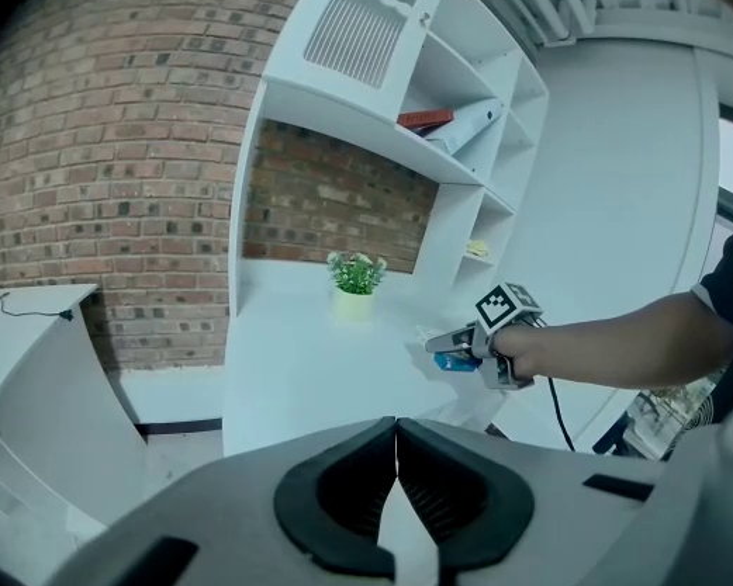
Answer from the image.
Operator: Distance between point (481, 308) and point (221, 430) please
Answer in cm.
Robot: ~123.9 centimeters
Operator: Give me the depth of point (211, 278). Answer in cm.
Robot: ~68.7 centimeters
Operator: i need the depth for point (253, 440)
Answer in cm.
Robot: ~22.4 centimeters
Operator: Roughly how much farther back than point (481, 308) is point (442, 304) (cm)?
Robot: ~51.8 centimeters
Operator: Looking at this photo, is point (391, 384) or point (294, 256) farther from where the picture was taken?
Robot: point (294, 256)
